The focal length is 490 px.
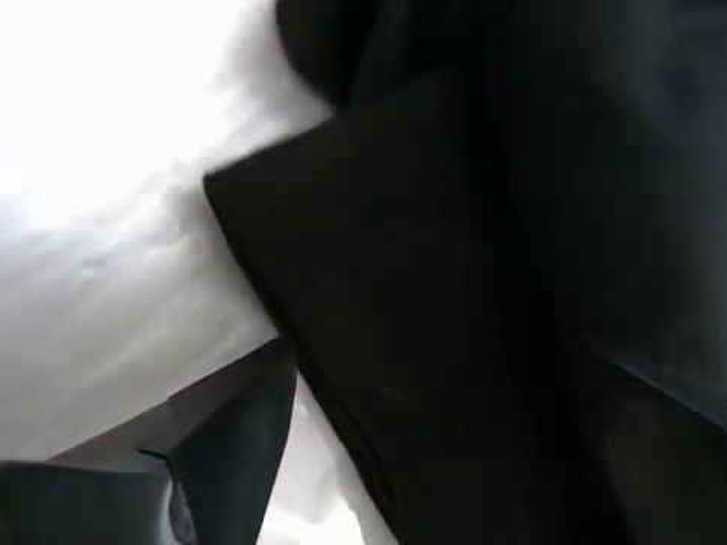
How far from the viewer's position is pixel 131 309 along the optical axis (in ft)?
0.329

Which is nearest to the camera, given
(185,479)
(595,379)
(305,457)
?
(185,479)

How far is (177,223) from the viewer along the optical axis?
0.345ft

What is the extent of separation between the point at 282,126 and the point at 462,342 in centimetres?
7.0

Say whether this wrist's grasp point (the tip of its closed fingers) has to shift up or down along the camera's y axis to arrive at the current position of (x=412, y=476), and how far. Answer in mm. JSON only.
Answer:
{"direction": "down", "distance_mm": 35}

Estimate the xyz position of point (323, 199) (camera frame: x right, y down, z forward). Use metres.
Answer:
(-0.010, -0.018, 0.121)

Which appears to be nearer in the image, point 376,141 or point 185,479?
point 185,479

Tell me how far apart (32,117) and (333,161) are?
0.197 feet

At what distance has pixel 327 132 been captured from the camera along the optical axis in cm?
12.0

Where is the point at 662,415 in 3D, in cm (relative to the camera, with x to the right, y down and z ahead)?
(4.6, 2.2, 7.2)

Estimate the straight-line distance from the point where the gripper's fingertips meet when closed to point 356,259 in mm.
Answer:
33

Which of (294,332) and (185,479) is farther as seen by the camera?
(294,332)

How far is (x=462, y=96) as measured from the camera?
0.119 meters

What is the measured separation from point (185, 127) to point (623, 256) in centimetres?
10.3

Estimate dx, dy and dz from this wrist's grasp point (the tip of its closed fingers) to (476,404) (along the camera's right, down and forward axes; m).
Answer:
(0.014, 0.015, 0.018)

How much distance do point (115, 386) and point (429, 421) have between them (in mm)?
74

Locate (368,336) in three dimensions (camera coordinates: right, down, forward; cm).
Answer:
(0.2, 1.7, 12.6)

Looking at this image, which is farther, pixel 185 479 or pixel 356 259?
pixel 356 259

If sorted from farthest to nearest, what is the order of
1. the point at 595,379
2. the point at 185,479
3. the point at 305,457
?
the point at 305,457
the point at 595,379
the point at 185,479

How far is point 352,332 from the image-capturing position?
126 millimetres

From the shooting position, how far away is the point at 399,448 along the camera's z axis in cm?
13.0

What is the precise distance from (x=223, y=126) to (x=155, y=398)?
0.060 m

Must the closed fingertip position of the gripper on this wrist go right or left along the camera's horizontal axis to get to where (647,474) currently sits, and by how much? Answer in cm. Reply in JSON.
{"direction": "right", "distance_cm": 3.0}

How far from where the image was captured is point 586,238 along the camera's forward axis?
0.114 metres

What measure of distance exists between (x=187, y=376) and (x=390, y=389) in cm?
5.0

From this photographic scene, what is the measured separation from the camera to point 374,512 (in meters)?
0.145

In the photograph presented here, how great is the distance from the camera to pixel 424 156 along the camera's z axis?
122mm
